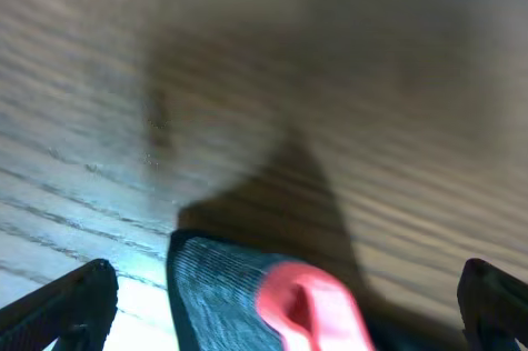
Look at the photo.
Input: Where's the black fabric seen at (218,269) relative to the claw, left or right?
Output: left
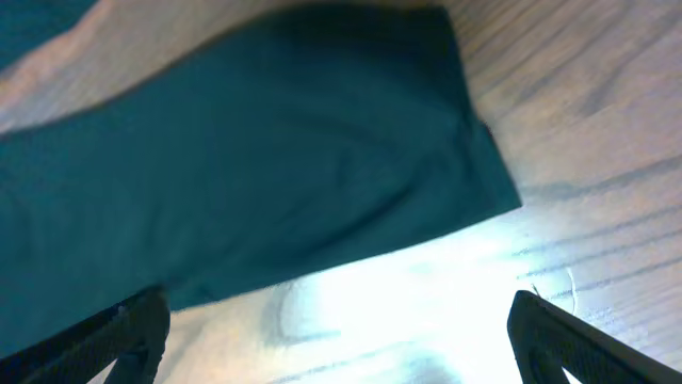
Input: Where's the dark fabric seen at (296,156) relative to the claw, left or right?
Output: left
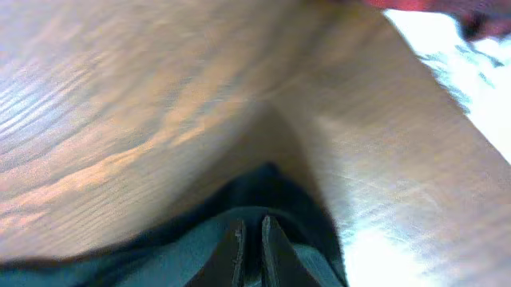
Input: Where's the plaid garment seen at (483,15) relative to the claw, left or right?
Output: right
